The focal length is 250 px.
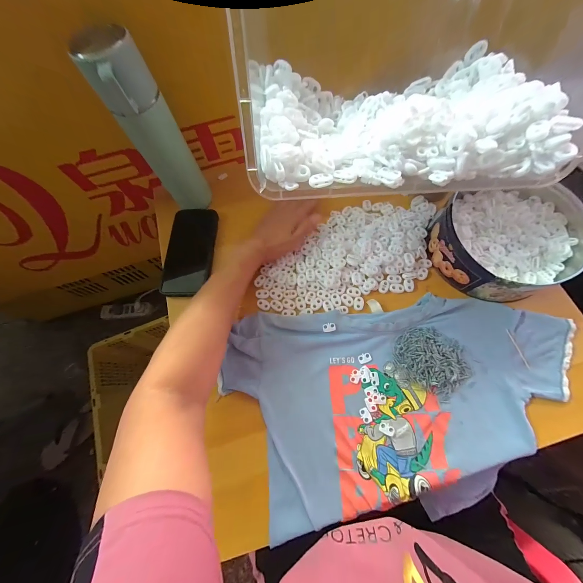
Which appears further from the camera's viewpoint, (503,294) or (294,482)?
(503,294)

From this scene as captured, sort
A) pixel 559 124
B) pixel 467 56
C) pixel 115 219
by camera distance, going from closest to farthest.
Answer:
pixel 559 124 < pixel 467 56 < pixel 115 219

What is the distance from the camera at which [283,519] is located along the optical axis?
0.981ft

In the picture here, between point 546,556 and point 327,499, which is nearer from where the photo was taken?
point 327,499

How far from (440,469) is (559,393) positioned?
0.625 ft

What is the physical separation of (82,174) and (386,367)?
0.59 m

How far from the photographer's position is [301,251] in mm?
416

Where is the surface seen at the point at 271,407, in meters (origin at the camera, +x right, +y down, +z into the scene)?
(-0.027, 0.160, 0.342)

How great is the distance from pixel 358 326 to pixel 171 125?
392 millimetres

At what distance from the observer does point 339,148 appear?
240 mm

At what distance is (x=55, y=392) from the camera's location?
0.95 m

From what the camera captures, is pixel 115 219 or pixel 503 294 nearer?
pixel 503 294

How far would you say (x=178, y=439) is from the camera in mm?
222

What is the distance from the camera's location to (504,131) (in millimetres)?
218

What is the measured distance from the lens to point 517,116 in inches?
8.69

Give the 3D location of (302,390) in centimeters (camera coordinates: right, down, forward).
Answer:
(1.6, 14.0, 35.0)

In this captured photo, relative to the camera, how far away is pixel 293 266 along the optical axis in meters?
0.41

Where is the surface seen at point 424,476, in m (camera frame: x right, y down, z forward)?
(0.165, 0.229, 0.307)

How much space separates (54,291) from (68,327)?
211 millimetres

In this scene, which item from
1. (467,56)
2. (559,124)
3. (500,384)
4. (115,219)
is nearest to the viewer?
(559,124)

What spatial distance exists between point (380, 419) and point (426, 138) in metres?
0.33

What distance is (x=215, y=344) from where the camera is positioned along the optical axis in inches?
11.70

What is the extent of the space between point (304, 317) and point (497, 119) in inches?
11.63
